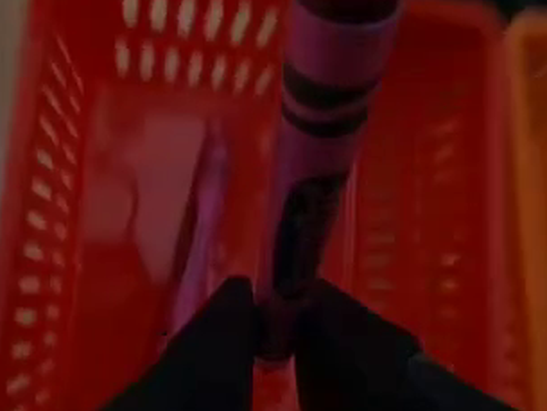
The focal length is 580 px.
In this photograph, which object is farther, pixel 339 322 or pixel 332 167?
pixel 339 322

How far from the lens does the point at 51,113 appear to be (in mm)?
127

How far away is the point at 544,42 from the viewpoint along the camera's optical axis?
0.160 m

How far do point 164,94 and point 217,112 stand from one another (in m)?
0.018

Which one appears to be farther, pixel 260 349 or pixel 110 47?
pixel 110 47

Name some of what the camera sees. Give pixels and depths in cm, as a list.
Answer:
- magenta crayon (314, 110): 5.8 cm

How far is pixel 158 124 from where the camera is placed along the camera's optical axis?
17.5cm

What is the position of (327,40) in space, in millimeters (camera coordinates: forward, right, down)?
(51, 5, -14)

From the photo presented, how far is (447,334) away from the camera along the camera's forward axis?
5.80 inches

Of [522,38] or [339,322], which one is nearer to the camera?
[339,322]

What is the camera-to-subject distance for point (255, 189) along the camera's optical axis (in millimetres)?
182

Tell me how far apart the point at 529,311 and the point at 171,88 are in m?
0.114

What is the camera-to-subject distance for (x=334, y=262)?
18.3 cm

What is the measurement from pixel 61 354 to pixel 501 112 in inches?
5.17

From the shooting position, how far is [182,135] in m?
0.177

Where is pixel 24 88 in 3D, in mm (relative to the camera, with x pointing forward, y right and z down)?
(114, -51, -24)

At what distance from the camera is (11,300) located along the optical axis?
110 mm

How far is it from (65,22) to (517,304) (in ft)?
0.410
